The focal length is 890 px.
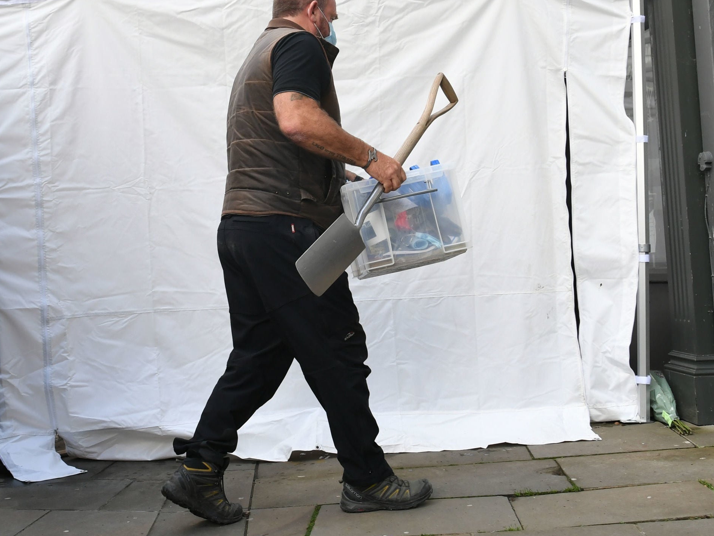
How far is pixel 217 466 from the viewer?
3175mm

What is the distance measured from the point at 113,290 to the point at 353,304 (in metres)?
1.44

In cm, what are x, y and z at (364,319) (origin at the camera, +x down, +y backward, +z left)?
(24, -424, -3)

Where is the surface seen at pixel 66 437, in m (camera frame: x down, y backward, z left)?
(0.80, -4.18, 1.38)

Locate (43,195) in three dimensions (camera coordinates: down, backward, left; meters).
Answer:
(-0.34, -4.09, 1.47)

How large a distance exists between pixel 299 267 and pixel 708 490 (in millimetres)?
1641

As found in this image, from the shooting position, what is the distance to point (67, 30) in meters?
4.07

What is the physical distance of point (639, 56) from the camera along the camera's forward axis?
4.33 metres

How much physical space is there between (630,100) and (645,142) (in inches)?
20.5

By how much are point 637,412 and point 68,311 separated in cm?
275

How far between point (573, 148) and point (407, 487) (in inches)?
75.9

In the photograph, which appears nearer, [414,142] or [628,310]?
[414,142]

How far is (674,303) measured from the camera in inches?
174

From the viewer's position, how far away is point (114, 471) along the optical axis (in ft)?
13.4

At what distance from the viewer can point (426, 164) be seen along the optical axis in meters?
4.18

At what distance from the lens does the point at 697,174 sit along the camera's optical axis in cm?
428

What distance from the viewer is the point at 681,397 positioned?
4343 mm

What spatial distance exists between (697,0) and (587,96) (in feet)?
2.17

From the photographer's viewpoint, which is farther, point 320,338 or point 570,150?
point 570,150

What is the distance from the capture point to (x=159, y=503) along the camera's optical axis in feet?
11.6

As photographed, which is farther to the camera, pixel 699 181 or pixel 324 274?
pixel 699 181
